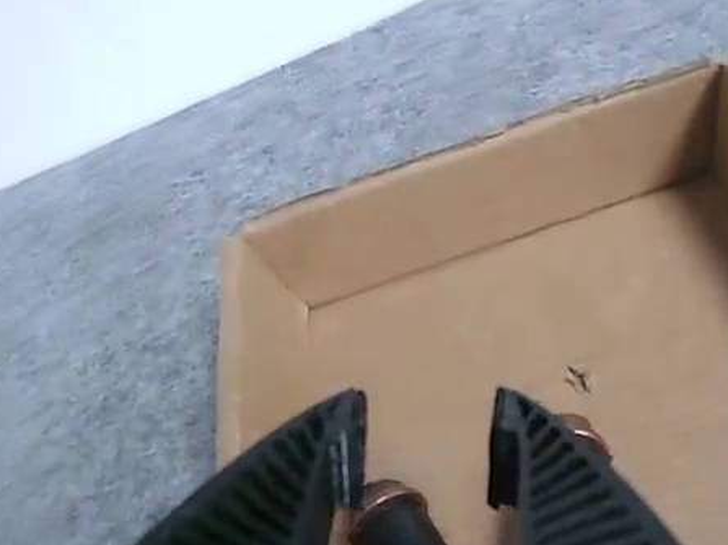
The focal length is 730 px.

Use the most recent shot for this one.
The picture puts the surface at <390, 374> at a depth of 8 inches.
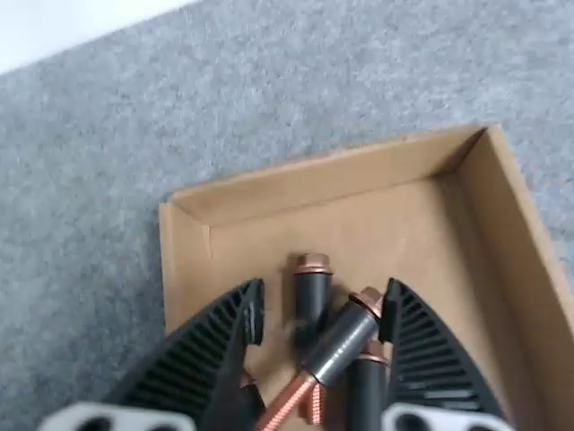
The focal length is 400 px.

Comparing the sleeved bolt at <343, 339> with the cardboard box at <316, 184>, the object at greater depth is the cardboard box.
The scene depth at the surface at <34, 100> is 11 inches.
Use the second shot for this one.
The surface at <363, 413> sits 6 inches from the camera.
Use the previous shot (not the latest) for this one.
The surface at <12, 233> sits 13 inches from the camera.
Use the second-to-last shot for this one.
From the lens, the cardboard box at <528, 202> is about 9 inches away.
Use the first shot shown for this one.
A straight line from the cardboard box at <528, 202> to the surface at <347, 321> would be 3 inches long.
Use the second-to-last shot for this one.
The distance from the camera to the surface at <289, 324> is 9 inches.
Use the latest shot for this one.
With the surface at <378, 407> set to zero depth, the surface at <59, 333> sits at 2 inches.
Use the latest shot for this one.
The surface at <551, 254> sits 6 inches from the camera.
